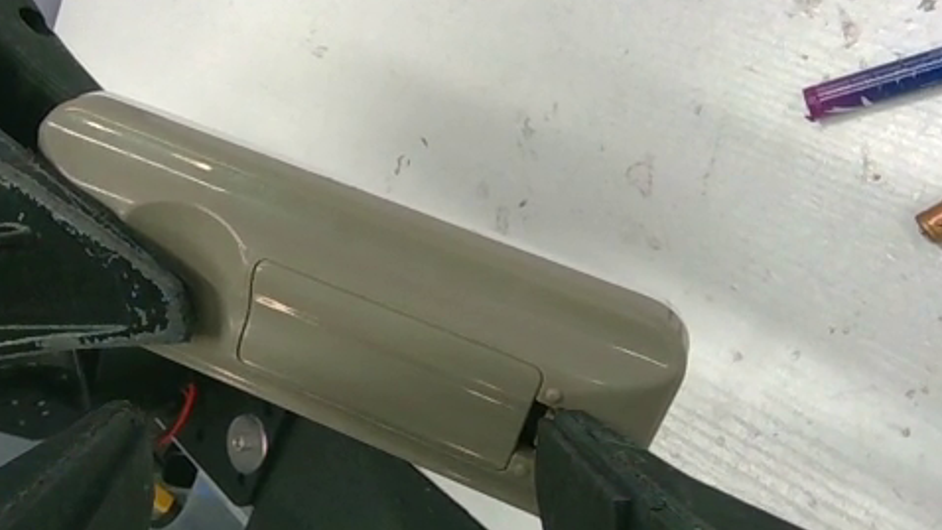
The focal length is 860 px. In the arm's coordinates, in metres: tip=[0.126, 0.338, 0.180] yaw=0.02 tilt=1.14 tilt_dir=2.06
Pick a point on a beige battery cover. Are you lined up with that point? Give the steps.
Beige battery cover: at (387, 322)
Going straight down, the gripper lands at: (388, 418)
Offset right in the image ≈ 0.005 m
Offset up in the image ≈ 0.017 m
Image right, in the arm's axes = (cos(yaw), sin(yaw)) = (cos(0.02), sin(0.02)) = (1.000, 0.020)
Image up, in the arm's axes = (-sin(yaw), cos(yaw)) = (-0.020, 1.000)
Move = offset right · image right + offset up · image up = 0.005 · (1.000, 0.020) + 0.017 · (-0.020, 1.000) = (0.005, 0.017) m
New position = tip + move = (0.126, 0.338) + (0.005, 0.017) = (0.131, 0.355) m
Distance to move = √(0.005² + 0.017²) = 0.018 m
Lined up (within 0.02 m)? 0.018 < 0.02, so yes
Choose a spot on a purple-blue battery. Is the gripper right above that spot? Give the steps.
Purple-blue battery: at (838, 95)
Going straight down, the gripper lands at: (388, 418)
Offset right in the image ≈ 0.038 m
Offset up in the image ≈ 0.090 m
Image right, in the arm's axes = (cos(yaw), sin(yaw)) = (cos(0.02), sin(0.02)) = (1.000, 0.020)
Image up, in the arm's axes = (-sin(yaw), cos(yaw)) = (-0.020, 1.000)
Move = offset right · image right + offset up · image up = 0.038 · (1.000, 0.020) + 0.090 · (-0.020, 1.000) = (0.036, 0.091) m
New position = tip + move = (0.126, 0.338) + (0.036, 0.091) = (0.162, 0.429) m
Distance to move = √(0.036² + 0.091²) = 0.098 m
Lined up (within 0.02 m)? 0.098 ≥ 0.02, so no
